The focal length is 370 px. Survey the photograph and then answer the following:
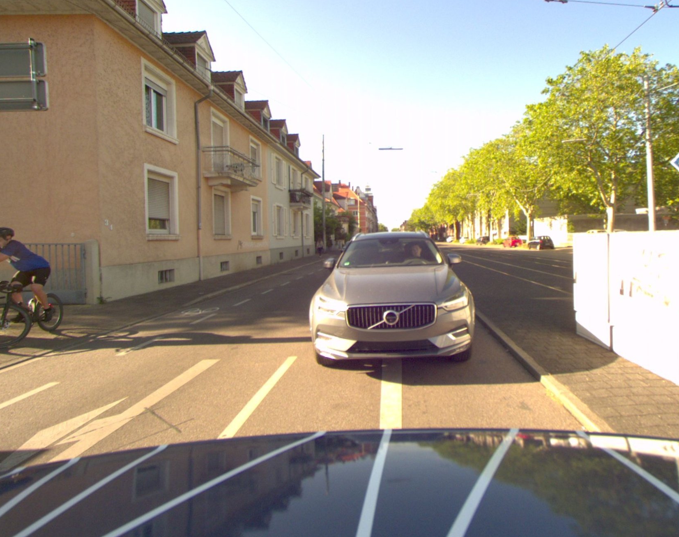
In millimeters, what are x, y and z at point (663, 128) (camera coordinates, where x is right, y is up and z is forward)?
(23312, 9950, 23330)

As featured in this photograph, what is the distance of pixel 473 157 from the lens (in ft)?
180

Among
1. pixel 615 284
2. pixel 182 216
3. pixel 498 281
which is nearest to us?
pixel 615 284

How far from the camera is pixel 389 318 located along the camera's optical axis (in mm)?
3686

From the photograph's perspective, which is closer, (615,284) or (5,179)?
(615,284)

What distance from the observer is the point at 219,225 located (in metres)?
17.0

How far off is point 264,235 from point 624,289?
19753mm

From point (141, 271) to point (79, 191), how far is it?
265 centimetres

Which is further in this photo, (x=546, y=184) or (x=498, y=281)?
(x=546, y=184)

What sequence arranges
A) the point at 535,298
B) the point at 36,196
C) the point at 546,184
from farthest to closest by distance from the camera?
the point at 546,184 → the point at 36,196 → the point at 535,298

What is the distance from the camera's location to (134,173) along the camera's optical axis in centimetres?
1133

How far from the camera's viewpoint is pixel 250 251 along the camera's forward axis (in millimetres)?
19920

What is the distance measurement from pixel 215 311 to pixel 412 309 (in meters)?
7.27

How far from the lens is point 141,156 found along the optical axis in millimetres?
11606

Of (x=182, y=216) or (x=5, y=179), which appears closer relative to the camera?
(x=5, y=179)

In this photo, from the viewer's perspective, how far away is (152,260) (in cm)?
1219

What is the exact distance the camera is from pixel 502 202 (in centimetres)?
4713

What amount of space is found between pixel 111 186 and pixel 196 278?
4844mm

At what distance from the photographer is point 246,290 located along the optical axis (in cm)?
1381

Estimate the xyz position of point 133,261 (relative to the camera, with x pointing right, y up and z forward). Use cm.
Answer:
(-567, 25, 1141)

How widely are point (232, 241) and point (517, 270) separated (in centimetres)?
1272

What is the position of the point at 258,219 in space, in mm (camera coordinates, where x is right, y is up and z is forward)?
(-4325, 2786, 21556)

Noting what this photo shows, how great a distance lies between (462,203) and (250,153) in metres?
55.1
